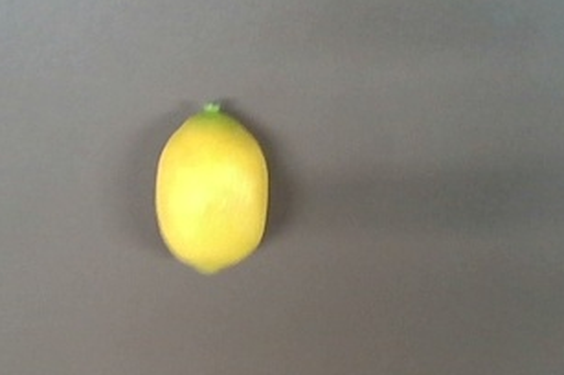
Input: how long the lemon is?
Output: 0.094 m.
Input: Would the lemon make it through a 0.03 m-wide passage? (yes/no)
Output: No.
